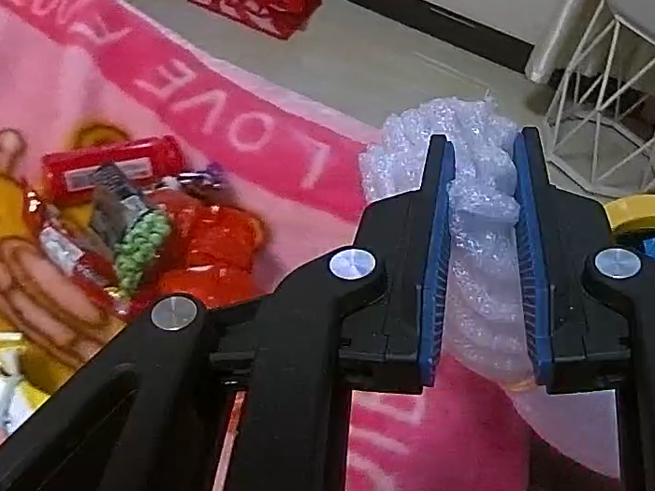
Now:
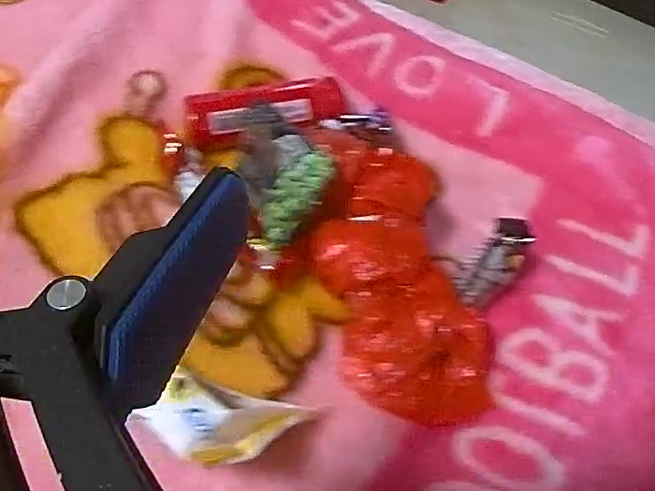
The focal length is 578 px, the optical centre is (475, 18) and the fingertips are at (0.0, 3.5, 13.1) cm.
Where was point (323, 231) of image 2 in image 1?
[164, 280]
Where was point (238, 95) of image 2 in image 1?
[88, 154]
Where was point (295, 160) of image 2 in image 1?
[138, 218]
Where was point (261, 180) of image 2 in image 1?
[111, 236]
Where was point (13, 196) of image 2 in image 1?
out of view
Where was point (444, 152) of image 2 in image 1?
[272, 204]
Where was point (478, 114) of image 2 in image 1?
[302, 168]
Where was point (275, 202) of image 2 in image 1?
[124, 255]
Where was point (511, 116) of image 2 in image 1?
[332, 169]
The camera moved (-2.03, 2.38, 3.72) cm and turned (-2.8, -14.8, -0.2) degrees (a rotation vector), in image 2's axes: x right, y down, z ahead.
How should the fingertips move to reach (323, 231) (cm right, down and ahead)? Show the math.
Same point in image 1: (164, 280)
Lens distortion: too large to triangulate
Estimated depth ≈ 22.5 cm
Right of the camera ≈ -6.4 cm
Down from the camera ≈ 8.9 cm
From the fingertips = (right, down, depth) - fingertips = (-6.4, 8.9, 22.5) - (0.0, 3.5, 13.1) = (-6.4, 5.4, 9.4) cm
Between the fingers? no
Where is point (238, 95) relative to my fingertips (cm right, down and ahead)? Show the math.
Same point in image 1: (88, 154)
Lens distortion: too large to triangulate
Estimated depth ≈ 30.0 cm
Right of the camera ≈ -13.2 cm
Down from the camera ≈ 4.3 cm
From the fingertips = (right, down, depth) - fingertips = (-13.2, 4.3, 30.0) - (0.0, 3.5, 13.1) = (-13.2, 0.8, 16.9) cm
Between the fingers? no
